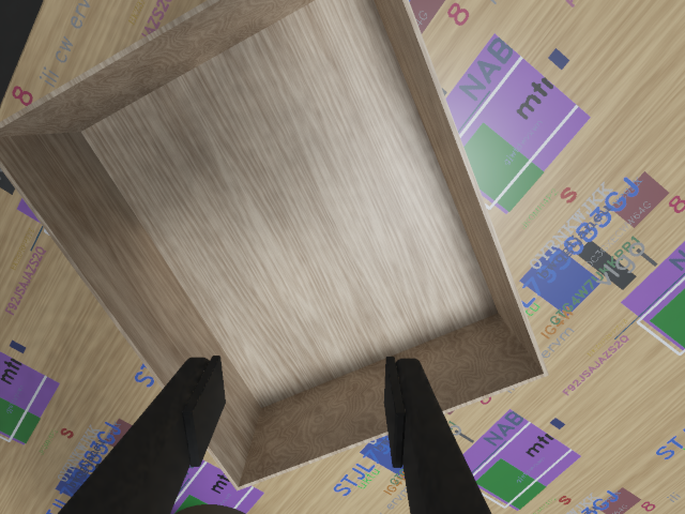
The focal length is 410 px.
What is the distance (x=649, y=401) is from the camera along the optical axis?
28.8 centimetres

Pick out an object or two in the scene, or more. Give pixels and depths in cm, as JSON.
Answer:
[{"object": "bin", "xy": [279, 220], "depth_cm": 24.6}]

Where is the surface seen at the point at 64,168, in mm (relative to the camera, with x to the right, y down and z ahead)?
(-138, -44, 206)

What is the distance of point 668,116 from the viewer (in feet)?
0.745

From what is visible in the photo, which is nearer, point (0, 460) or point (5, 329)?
point (5, 329)

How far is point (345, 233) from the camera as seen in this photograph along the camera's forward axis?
24.8 centimetres

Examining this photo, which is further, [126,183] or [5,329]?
[5,329]

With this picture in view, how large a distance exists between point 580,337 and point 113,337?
309 mm

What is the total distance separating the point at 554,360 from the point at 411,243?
0.428 ft

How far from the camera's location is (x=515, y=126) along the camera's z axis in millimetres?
230

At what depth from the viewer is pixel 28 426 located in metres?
0.302

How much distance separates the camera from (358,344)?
27.2cm

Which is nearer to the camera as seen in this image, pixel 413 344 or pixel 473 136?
pixel 473 136

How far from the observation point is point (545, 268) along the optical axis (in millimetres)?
257

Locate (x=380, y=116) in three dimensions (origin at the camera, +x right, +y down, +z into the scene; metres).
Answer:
(0.021, -0.077, 0.226)

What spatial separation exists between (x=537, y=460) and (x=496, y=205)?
0.653ft

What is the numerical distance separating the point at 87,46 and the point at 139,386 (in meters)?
0.213

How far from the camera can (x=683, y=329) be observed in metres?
0.269
